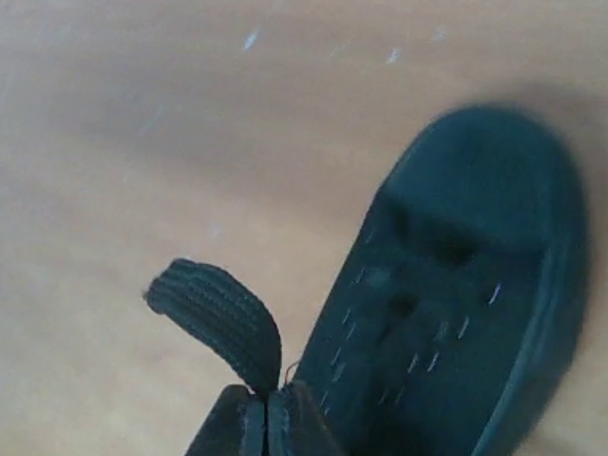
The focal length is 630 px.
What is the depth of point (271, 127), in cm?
35.1
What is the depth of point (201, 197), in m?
0.367
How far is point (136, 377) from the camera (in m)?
0.355
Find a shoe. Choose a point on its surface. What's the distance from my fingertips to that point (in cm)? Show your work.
Where the fingertips would meet: pixel (265, 413), depth ≈ 9.5 cm
Shoe: pixel (440, 348), depth ≈ 22.1 cm
Forward = object depth - fingertip depth = 22.1 - 9.5 = 12.6 cm
Right of the fingertips ≈ 6.3 cm
Down from the fingertips ≈ 2.2 cm
Straight-line distance = √(forward² + right² + down²) = √(12.6² + 6.3² + 2.2²) = 14.3 cm
